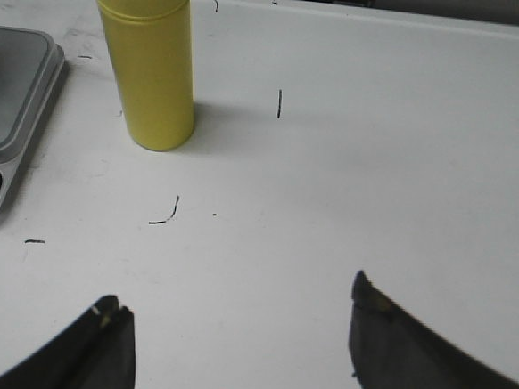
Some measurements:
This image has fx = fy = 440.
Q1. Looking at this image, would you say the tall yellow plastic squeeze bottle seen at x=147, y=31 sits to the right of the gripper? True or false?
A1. false

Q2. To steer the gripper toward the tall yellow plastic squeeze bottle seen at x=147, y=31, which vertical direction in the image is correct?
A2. up

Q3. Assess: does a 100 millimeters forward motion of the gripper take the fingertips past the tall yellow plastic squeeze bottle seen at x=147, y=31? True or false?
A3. false

